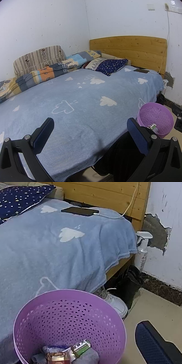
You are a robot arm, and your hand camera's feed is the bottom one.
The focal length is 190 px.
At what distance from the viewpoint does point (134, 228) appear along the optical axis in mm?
880

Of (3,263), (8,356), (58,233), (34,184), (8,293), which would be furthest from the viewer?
(34,184)

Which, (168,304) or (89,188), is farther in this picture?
(168,304)

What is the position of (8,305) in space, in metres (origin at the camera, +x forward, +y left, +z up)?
(0.369, 0.175, -0.073)

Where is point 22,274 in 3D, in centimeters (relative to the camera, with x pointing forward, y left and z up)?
(44.8, 17.2, -0.6)

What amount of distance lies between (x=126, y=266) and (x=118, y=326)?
1.732 ft

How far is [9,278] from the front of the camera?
1.398 ft

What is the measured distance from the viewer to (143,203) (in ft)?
2.63

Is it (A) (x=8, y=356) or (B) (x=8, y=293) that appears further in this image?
(B) (x=8, y=293)

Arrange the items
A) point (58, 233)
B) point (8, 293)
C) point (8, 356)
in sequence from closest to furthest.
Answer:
point (8, 356) → point (8, 293) → point (58, 233)

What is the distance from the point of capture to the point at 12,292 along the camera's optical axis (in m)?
0.40

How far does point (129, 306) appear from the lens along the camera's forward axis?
90.0 centimetres

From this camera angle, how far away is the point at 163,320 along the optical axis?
2.893 feet

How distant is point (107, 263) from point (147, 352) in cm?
54.8

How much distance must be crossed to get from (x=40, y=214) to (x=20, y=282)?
1.485ft

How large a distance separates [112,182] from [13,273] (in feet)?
2.16

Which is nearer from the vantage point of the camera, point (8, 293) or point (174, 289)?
point (8, 293)

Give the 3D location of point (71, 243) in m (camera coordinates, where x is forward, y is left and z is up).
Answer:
(0.583, 0.060, 0.092)

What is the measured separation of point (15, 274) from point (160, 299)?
842mm

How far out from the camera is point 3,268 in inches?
17.68

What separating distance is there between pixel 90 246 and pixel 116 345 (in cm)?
34.2

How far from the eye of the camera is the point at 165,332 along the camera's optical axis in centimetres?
81.7

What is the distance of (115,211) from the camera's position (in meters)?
0.88
